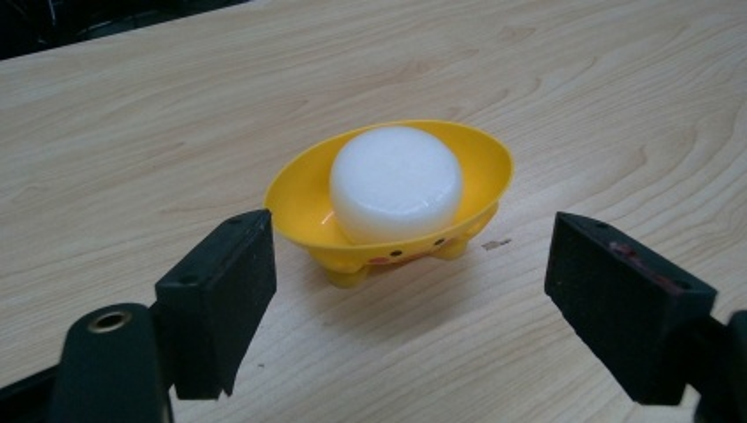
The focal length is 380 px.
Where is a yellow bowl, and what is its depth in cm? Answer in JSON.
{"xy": [296, 200], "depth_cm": 20.1}
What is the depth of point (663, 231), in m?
0.235
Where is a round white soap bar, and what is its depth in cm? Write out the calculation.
Pixel: (395, 178)
Edge pixels: (330, 185), (460, 185)
Apparent size = 460 - 330 = 130 px
True size ≈ 6.2 cm
Depth = focal length × true size / apparent size = 380 × 6.2 / 130 = 18.1 cm
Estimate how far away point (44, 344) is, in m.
0.199
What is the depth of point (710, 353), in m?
0.060
